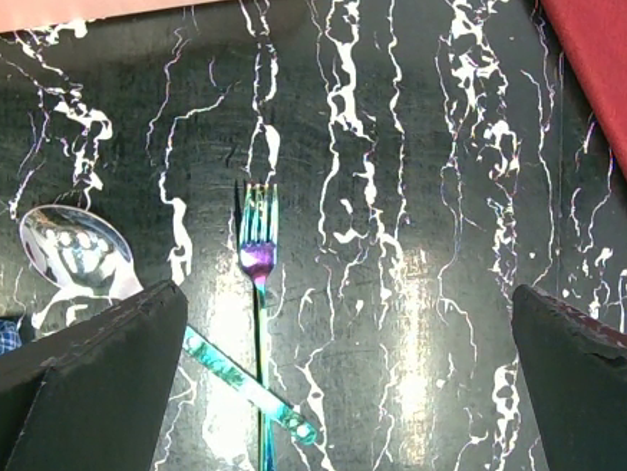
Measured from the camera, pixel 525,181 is 0.43 metres away.
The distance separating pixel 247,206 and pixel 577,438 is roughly 0.27 metres.
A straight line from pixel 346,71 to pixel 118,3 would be 0.15 metres long.
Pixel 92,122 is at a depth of 0.32 metres.
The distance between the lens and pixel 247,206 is 0.35 metres.
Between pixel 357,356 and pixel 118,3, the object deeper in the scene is pixel 357,356.
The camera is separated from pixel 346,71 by 0.37 metres.
